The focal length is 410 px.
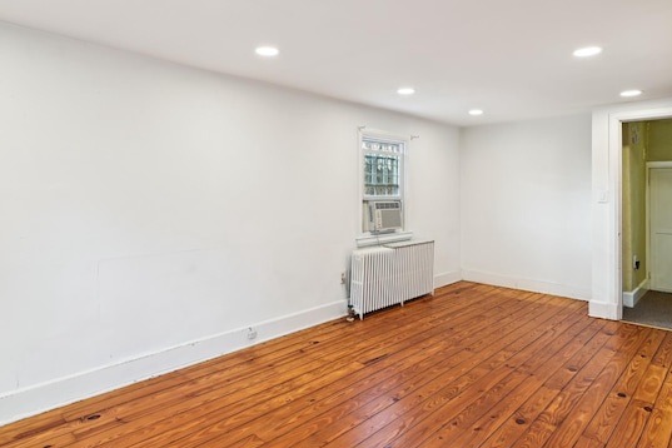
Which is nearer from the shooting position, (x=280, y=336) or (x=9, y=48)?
(x=9, y=48)

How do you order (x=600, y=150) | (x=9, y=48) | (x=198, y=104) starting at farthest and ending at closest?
(x=600, y=150), (x=198, y=104), (x=9, y=48)

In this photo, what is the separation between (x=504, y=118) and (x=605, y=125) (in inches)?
48.8

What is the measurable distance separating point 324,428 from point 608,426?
1.71 m

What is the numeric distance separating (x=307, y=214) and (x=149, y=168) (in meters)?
1.67

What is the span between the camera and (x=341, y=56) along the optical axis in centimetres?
306

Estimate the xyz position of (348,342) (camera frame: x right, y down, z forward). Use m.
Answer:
(0.11, 1.13, 3.89)

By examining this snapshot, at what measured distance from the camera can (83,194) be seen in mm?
2718

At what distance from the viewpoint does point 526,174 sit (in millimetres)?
5911

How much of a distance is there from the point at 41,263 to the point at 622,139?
227 inches

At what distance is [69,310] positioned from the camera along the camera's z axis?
2.66 m

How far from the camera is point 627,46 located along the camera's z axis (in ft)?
9.48

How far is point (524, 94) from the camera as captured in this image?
14.0 feet

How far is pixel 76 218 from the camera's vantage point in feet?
8.83

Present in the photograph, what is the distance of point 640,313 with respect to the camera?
4.96 m

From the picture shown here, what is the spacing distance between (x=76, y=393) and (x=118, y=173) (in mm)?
1545

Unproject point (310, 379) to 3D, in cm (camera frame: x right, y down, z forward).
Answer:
(-20, 119, 310)

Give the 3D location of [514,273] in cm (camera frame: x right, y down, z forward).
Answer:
(263, 73, 612)

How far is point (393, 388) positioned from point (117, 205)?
240cm

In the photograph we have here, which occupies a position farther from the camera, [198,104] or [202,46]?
[198,104]

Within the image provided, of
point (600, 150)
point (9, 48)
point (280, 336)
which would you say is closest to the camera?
point (9, 48)

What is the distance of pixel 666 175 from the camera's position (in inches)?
232

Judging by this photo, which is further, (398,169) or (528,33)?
(398,169)
